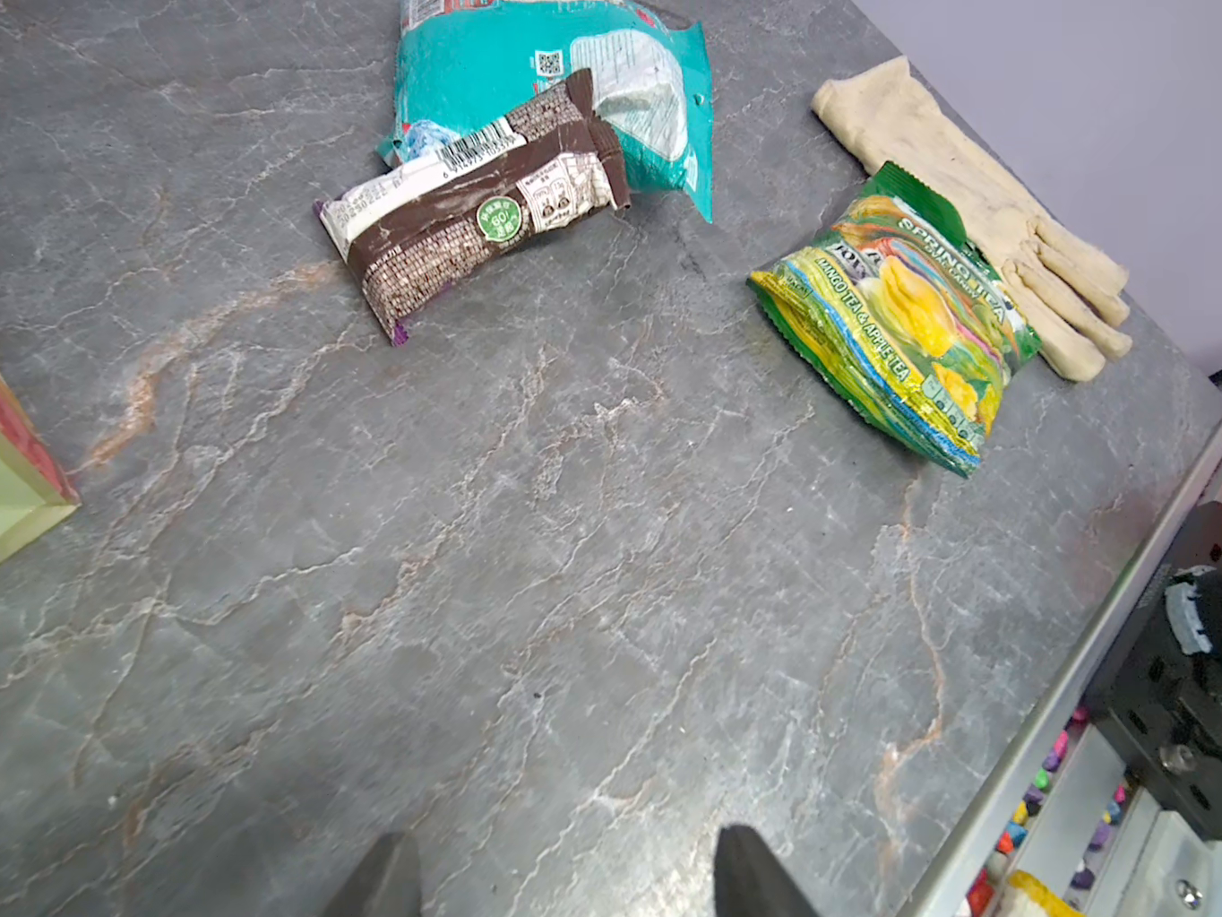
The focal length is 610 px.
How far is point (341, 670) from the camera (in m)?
0.182
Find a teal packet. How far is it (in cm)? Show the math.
Position in the image: (483, 55)
Edges: (397, 60), (712, 116)
Span in pixels = sqrt((712 - 397)**2 + (116 - 60)**2) = 320 px
Real span ~ 14.9 cm
Distance = focal length * real span / span in pixels = 610 * 14.9 / 320 = 28.4 cm
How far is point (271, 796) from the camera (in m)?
0.164
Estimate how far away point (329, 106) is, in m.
0.273
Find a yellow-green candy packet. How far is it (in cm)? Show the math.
Position in the image: (889, 301)
Edges: (831, 226), (993, 423)
Span in pixels = sqrt((993 - 831)**2 + (423 - 226)**2) = 255 px
Real span ~ 11.9 cm
Distance = focal length * real span / span in pixels = 610 * 11.9 / 255 = 28.5 cm
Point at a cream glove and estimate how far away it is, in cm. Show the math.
Position in the image: (882, 115)
Edges: (859, 75), (1123, 355)
Span in pixels = sqrt((1123 - 859)**2 + (355 - 75)**2) = 385 px
Real span ~ 24.5 cm
Distance = focal length * real span / span in pixels = 610 * 24.5 / 385 = 38.8 cm
